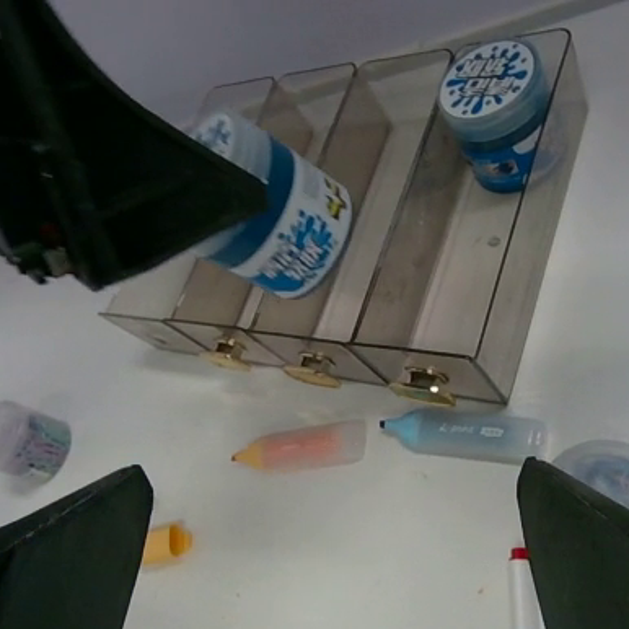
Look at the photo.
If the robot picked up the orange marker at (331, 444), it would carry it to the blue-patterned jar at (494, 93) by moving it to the right in the frame.
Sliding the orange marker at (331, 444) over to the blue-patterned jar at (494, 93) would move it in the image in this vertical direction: up.
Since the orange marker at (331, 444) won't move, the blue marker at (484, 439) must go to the left in the image to meet it.
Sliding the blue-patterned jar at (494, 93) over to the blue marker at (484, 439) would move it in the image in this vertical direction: down.
